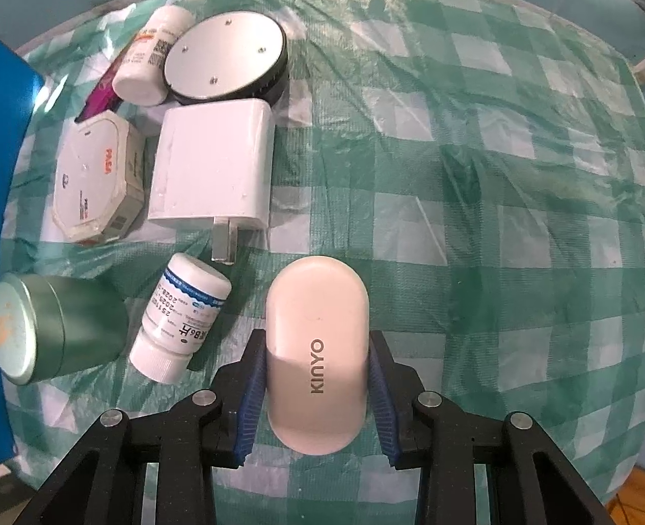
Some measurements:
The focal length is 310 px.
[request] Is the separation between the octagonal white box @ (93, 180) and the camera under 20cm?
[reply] yes
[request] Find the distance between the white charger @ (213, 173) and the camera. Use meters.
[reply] The camera is 0.108m from the white charger @ (213, 173).
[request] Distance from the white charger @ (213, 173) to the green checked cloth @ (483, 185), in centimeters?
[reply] ~11.9cm
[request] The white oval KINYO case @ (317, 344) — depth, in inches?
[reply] 3.9in.
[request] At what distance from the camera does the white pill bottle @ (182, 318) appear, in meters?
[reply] That's 0.105m.
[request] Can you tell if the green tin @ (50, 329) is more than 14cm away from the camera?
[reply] no
